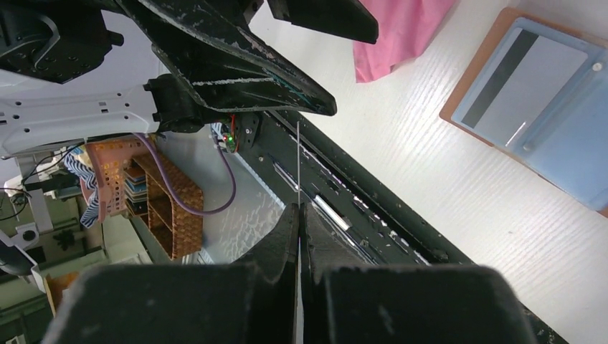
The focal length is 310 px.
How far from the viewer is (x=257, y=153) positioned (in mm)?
552

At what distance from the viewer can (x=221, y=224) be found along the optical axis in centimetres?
71.6

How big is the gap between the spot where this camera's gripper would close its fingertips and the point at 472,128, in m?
0.218

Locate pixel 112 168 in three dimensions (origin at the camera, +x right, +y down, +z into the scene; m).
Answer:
(-0.507, -0.014, 0.821)

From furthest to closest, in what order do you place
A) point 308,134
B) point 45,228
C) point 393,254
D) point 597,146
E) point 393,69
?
1. point 45,228
2. point 308,134
3. point 393,254
4. point 393,69
5. point 597,146

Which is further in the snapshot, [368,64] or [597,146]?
[368,64]

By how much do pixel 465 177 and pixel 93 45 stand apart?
346 millimetres

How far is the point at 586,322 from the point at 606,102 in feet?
0.621

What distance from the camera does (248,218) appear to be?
0.627 meters

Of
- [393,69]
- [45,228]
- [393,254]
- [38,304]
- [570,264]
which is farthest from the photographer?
[38,304]

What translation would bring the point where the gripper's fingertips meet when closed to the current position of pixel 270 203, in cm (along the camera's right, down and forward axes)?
(-5.6, 3.7, 40.9)

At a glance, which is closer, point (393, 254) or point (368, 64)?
point (368, 64)

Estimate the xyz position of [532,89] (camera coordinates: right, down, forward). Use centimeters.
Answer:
(18.6, -6.8, 24.9)

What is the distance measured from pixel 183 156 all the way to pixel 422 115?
24.48 inches

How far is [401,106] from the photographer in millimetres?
346

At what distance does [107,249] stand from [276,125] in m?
5.903

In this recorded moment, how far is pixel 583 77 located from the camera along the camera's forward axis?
23.0cm

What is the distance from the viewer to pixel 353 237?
43.8 cm

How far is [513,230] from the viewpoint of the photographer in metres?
0.293

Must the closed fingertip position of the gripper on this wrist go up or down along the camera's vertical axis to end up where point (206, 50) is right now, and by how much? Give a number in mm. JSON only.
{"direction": "up", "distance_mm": 81}

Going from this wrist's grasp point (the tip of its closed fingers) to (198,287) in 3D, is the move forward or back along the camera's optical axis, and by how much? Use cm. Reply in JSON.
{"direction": "back", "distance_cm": 11.7}

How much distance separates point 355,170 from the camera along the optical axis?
41.4 centimetres

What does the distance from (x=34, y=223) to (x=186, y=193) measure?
0.387m

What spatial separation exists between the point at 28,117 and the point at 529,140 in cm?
53.9

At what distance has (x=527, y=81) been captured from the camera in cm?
25.0

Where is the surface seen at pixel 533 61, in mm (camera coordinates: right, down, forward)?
(183, -88, 243)

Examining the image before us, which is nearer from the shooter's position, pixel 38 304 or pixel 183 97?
pixel 183 97
